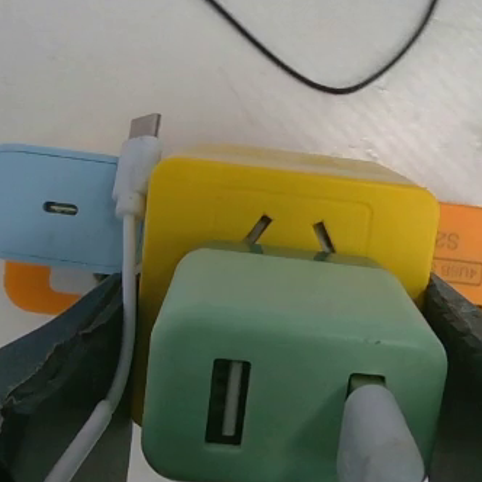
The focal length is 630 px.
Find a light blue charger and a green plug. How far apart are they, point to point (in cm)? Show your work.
Light blue charger: pixel (47, 206), depth ≈ 14.7 cm
Green plug: pixel (291, 365), depth ≈ 9.0 cm
Gap across the image ≈ 6.1 cm
Depth gap = 14.7 - 9.0 = 5.7 cm
Total distance = sqrt(gap across the image^2 + depth gap^2) = sqrt(6.1^2 + 5.7^2) = 8.3 cm
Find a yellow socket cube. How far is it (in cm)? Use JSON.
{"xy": [288, 196], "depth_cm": 12.1}
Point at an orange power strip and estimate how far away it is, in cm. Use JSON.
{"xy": [479, 257], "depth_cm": 18.7}
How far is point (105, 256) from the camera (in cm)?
14.6
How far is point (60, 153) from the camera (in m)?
0.148
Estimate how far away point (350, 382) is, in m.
0.090
